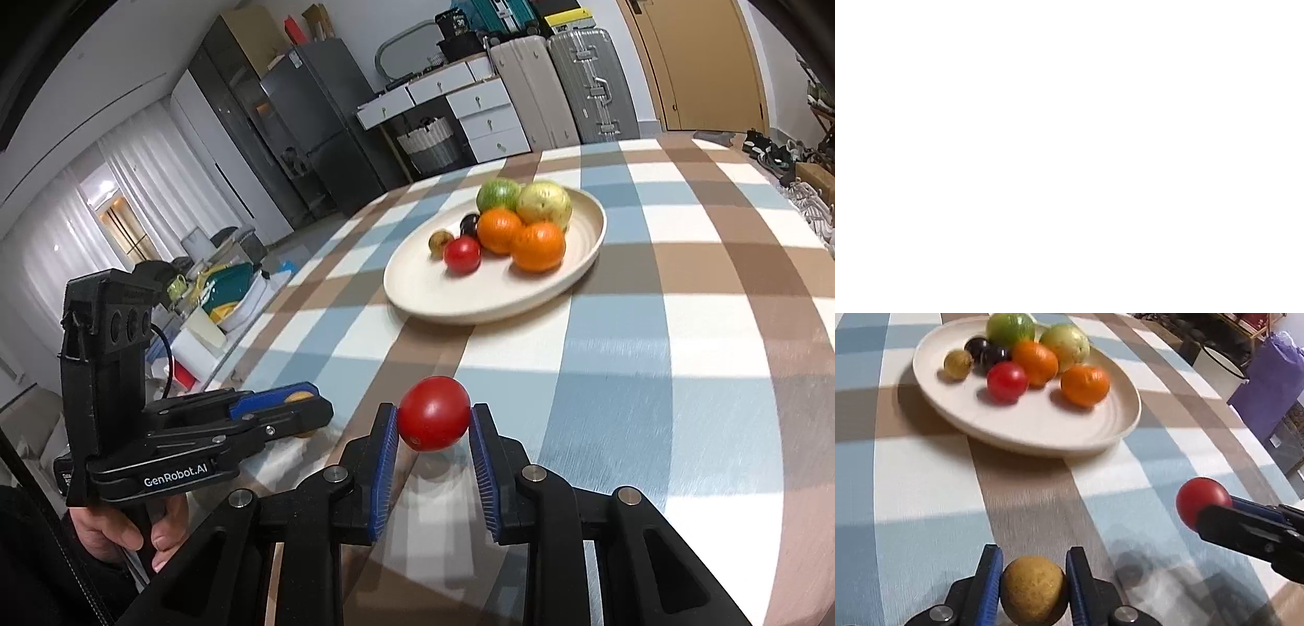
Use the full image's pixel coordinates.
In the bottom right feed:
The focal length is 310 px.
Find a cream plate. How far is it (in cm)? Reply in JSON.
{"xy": [1043, 432], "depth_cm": 25.1}
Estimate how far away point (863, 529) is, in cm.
16.0
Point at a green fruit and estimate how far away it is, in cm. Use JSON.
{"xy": [1011, 326], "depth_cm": 28.7}
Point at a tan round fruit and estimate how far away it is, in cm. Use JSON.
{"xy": [1034, 591], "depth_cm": 10.5}
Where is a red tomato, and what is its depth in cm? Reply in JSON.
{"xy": [1008, 381], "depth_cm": 25.0}
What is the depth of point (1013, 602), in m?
0.106
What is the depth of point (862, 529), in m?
0.160
